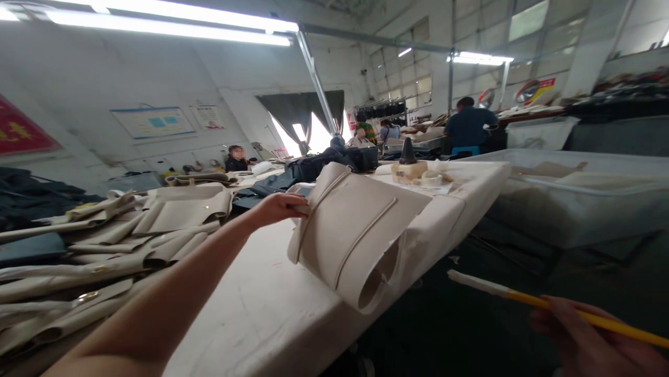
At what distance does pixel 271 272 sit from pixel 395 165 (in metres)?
0.678

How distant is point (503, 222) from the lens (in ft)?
2.868

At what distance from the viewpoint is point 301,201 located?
0.319 meters

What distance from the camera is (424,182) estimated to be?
0.668 metres

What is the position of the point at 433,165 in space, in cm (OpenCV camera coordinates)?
(46.6, -16.3, 81.0)

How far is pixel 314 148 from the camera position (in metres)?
7.430

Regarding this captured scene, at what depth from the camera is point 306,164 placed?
104.8cm

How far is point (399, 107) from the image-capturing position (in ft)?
26.509

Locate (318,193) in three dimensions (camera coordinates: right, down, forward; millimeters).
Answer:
(-40, 7, 335)

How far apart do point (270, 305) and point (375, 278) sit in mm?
211

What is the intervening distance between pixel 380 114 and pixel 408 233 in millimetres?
8017

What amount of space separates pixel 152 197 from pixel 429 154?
5.909ft

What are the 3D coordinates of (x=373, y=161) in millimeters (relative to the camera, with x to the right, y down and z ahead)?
(236, -258, 1116)

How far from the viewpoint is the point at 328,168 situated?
1.198 feet

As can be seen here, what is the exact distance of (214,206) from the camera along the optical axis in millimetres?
818

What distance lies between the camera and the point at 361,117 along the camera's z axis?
3076mm
